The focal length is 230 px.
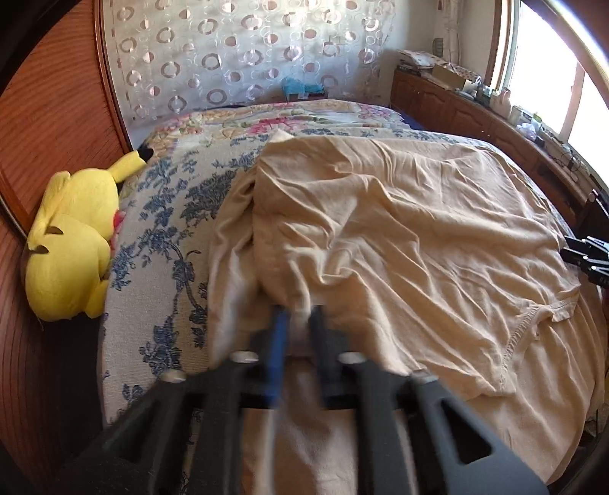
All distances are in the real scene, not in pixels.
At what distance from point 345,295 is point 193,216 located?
0.423ft

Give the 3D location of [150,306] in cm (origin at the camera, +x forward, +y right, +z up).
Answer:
(12.5, -9.4, -3.2)

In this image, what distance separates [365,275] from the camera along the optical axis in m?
0.135

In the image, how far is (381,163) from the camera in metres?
0.180

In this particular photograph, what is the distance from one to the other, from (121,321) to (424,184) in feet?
0.866

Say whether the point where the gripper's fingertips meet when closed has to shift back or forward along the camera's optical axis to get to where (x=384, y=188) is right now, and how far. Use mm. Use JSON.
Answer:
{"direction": "forward", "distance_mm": 28}

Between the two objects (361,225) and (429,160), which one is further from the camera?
(429,160)

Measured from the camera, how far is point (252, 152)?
22.8 cm

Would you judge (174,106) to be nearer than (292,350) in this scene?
No

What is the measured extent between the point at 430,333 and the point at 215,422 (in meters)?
0.118

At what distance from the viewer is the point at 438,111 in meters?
1.238

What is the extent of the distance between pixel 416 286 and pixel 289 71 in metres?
1.885

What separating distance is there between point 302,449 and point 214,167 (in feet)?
0.776

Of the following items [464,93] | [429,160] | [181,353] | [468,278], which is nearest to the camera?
[181,353]

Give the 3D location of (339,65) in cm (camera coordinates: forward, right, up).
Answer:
(137.4, 31.7, 149.4)

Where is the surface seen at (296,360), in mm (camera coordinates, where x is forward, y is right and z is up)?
(110, -1, -52)

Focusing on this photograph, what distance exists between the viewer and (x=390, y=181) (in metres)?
0.180

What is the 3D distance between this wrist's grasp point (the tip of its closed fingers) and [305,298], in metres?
0.019

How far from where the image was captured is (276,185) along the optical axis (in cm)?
14.7

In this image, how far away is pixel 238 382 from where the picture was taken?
6.7 cm

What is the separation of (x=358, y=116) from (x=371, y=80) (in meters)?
1.010

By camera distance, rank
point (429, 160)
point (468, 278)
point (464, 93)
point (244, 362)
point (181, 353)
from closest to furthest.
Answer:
point (244, 362), point (181, 353), point (468, 278), point (429, 160), point (464, 93)

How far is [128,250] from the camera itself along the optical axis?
0.149m

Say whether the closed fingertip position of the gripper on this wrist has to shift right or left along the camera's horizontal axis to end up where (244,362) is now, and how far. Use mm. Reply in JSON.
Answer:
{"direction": "left", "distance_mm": 19}

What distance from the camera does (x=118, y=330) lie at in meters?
0.112

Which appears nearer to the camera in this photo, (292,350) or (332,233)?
(292,350)

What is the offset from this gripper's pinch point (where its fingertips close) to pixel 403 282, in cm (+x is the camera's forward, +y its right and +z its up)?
(0.2, 6.4, 1.9)
